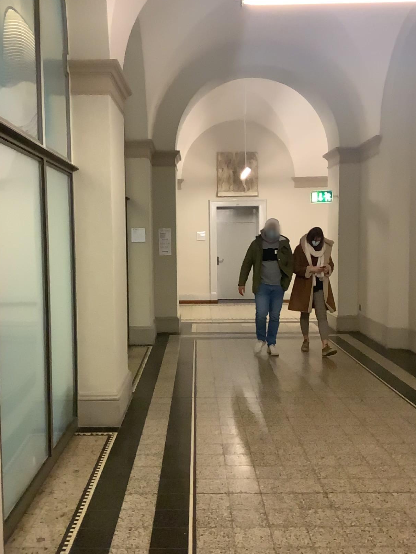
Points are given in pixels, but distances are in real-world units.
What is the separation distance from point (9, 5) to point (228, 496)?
10.1 ft

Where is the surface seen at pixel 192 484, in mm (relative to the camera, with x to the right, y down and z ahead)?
(-101, 1324, 3518)

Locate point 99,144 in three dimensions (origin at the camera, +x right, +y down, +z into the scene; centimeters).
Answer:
(-92, -112, 460)

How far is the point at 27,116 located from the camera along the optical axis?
10.4 ft

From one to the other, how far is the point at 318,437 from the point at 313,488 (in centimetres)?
88

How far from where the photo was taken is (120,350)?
16.3ft

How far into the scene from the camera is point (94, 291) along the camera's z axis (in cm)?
459

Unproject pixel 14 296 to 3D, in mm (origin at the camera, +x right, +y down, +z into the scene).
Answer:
(-1086, 108, 3051)

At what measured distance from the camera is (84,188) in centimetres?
446

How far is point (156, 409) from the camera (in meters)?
4.99

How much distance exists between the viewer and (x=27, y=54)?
3.23m

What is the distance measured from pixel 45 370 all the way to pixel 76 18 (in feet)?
9.20

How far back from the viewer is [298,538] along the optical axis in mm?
2900

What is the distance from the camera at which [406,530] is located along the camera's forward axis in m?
2.98

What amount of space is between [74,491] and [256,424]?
1724mm

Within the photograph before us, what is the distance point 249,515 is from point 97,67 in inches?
142

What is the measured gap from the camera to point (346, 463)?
12.6ft

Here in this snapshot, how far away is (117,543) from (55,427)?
1447 mm
